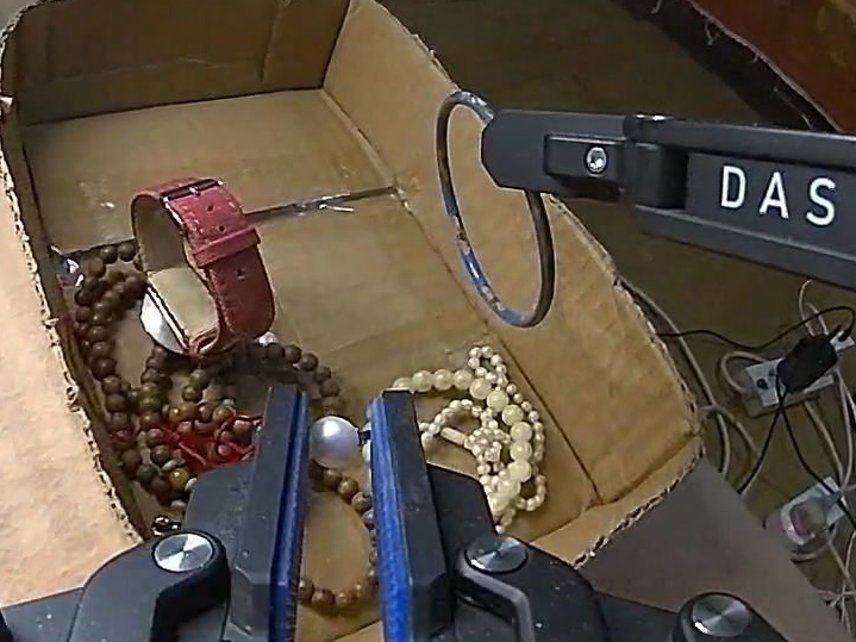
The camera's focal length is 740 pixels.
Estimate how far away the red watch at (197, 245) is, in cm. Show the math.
Real span ≈ 5.2 cm
Endpoints: (178, 180), (226, 346)
Span in pixels = √((226 - 178)² + (346 - 180)²) = 173 px
Depth = focal length × real span / span in pixels = 740 × 5.2 / 173 = 22.2 cm
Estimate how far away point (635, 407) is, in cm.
23.5
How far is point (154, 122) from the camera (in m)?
0.33
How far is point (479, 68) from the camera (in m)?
1.13
